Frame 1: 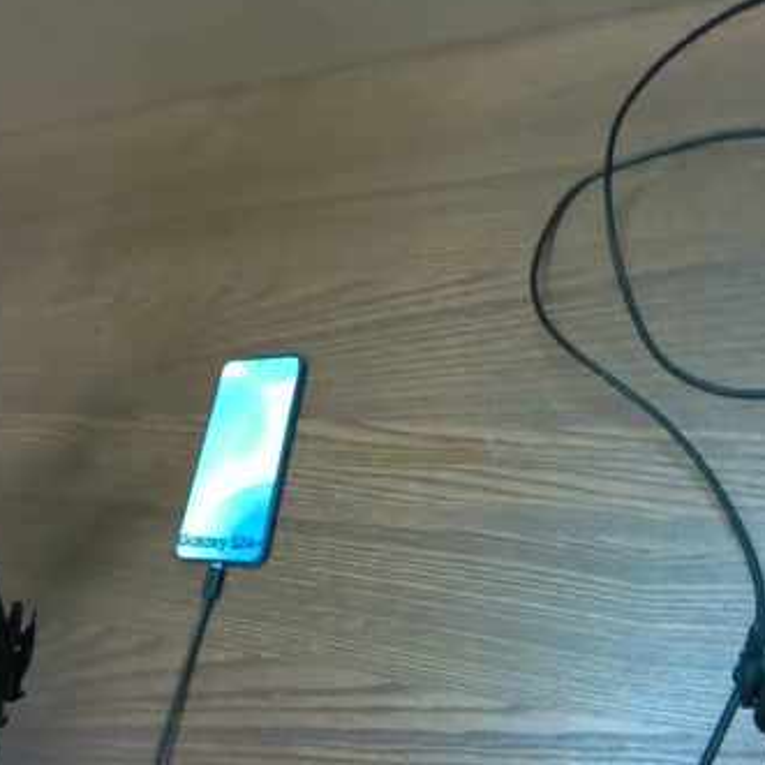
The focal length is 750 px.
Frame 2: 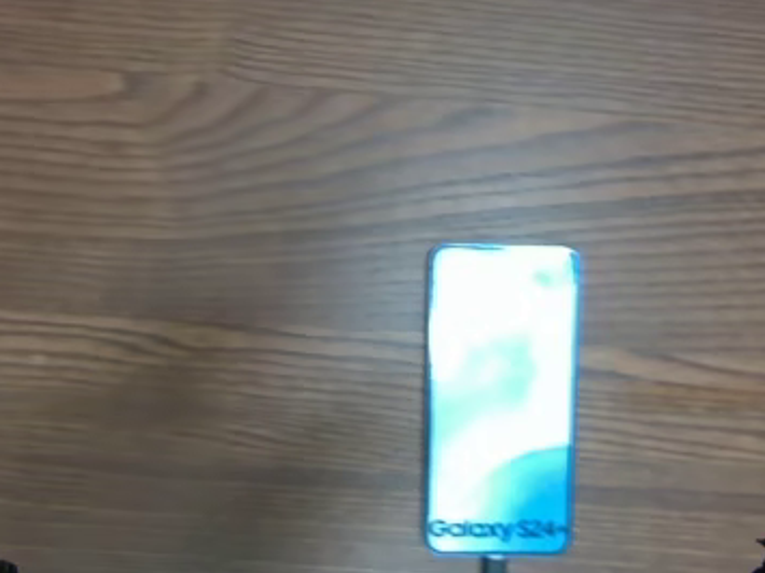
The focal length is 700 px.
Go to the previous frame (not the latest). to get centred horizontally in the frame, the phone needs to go right.
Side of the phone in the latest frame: right.
